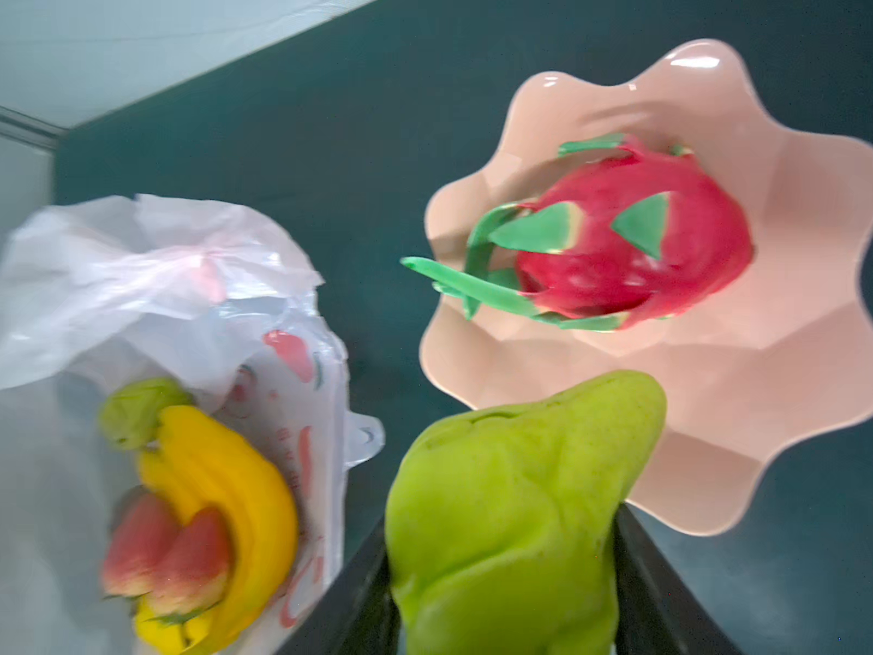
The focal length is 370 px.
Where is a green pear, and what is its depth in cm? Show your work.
Pixel: (508, 510)
Edges: (386, 512), (616, 512)
Apparent size = 616 - 386 = 230 px
True size: about 5.3 cm
Distance from the camera = focal length * true size / apparent size = 370 * 5.3 / 230 = 8.5 cm
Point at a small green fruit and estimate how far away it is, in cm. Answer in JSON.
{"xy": [134, 411], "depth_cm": 35.1}
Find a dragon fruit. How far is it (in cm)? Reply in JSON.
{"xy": [632, 255], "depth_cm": 17.6}
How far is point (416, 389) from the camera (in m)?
0.32
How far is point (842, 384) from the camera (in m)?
0.17
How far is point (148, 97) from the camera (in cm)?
48.5
